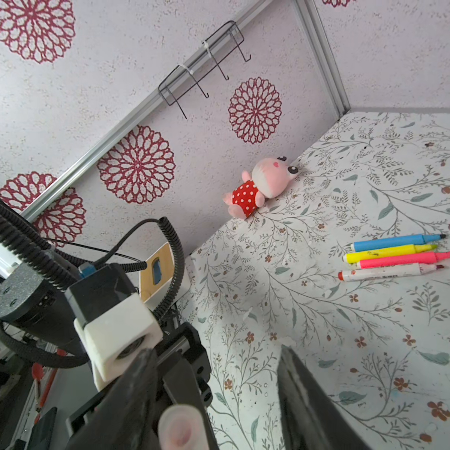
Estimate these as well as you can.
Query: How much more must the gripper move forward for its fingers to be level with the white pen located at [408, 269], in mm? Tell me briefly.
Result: It's 219mm.
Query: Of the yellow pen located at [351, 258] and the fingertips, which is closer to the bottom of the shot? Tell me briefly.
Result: The fingertips are nearer the bottom of the shot than the yellow pen located at [351, 258].
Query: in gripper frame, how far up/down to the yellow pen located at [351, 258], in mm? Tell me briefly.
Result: Move 154mm down.
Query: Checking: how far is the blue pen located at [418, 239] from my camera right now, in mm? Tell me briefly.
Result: 369mm or so.
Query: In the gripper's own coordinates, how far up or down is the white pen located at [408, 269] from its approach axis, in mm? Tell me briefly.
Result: You'd move 129mm down.
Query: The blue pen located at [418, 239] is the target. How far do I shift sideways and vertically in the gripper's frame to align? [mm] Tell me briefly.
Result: It's 300mm to the right and 105mm down.
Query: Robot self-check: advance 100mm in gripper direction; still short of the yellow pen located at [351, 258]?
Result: Yes.
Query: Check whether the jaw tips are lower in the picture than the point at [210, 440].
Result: No.
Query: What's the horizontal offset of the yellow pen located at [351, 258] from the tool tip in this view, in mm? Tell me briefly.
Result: From here, 225mm to the right.
